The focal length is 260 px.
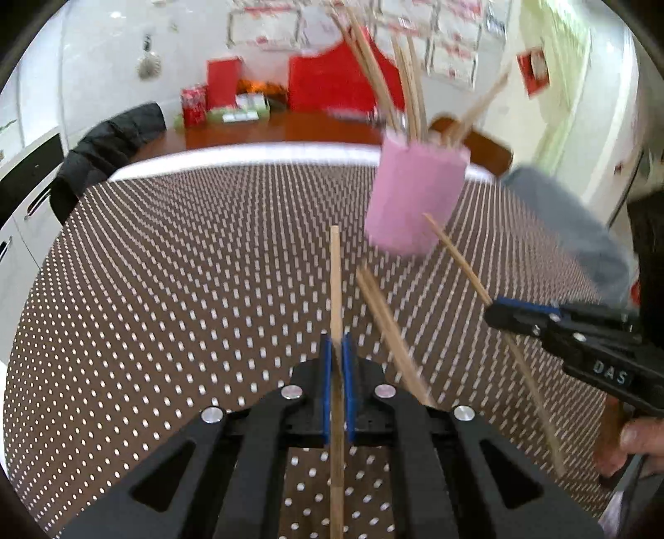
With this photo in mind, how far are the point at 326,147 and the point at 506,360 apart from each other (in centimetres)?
43.2

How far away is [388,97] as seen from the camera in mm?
176

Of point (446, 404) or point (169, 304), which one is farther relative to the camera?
point (169, 304)

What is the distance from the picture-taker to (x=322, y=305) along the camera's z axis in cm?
19.1

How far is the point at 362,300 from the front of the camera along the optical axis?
0.198m

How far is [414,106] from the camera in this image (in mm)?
172

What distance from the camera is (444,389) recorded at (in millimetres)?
152

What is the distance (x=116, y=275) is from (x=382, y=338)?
24.2cm

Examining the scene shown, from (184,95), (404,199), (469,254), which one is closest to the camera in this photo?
(404,199)

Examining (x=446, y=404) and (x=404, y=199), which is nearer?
(x=446, y=404)

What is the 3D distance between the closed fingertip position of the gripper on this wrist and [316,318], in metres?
0.053

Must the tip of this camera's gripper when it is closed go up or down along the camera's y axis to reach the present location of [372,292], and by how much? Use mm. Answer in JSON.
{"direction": "up", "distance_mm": 22}

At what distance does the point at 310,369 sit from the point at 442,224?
192mm

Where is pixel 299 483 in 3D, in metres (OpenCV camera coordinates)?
(-0.019, 0.112, 0.105)

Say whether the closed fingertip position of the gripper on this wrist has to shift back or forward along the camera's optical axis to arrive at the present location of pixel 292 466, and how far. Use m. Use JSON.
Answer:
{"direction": "back", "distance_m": 0.019}

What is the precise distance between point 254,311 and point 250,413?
0.390 feet

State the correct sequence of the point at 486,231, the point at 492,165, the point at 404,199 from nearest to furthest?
the point at 404,199 < the point at 486,231 < the point at 492,165

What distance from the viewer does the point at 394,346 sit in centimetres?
17.1

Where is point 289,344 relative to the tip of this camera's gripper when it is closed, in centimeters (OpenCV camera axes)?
(-2.9, 1.0, 3.4)

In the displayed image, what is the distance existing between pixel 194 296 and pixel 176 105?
97.8cm

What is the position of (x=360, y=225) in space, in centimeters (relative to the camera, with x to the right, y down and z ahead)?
(2.9, -5.5, 26.8)

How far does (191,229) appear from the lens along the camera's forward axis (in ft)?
0.758

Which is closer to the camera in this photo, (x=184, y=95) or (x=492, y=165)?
(x=184, y=95)

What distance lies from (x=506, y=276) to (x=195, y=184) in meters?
0.409

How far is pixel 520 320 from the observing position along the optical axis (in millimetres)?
120

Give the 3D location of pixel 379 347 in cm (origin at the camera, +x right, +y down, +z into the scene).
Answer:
(3.2, 4.9, 17.2)

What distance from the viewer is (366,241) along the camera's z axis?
9.81 inches
